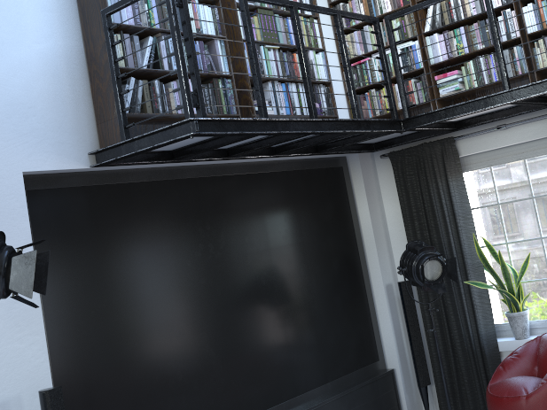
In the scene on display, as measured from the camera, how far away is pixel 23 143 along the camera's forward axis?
4.65 m

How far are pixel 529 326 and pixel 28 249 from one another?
13.6ft

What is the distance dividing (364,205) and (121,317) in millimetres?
2812

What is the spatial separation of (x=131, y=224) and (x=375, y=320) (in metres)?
2.76

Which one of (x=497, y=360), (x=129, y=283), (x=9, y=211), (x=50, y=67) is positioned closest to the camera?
(x=9, y=211)

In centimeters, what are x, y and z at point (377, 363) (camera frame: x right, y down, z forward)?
(92, 140, 703)

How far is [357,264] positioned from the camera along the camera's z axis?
278 inches

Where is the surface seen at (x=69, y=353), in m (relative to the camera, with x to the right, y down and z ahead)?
(-1.20, 0.87, 4.80)

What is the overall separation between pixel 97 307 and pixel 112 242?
43 centimetres

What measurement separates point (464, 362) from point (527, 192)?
61.4 inches

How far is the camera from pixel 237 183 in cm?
609

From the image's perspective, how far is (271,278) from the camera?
6.20 m

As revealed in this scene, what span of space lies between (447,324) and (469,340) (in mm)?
241

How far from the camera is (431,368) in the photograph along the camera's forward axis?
715cm

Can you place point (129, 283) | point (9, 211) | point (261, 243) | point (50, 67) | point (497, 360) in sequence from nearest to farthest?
point (9, 211), point (50, 67), point (129, 283), point (261, 243), point (497, 360)

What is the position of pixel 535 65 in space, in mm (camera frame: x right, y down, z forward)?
(2044, -1091, 5972)

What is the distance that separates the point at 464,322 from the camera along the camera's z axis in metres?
6.73

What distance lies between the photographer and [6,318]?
4419 mm

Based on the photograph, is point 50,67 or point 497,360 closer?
point 50,67

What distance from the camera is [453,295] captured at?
22.4 feet

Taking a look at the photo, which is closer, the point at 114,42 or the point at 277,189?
the point at 114,42

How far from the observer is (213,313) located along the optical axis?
5696 millimetres

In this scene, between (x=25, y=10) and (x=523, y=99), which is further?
(x=523, y=99)
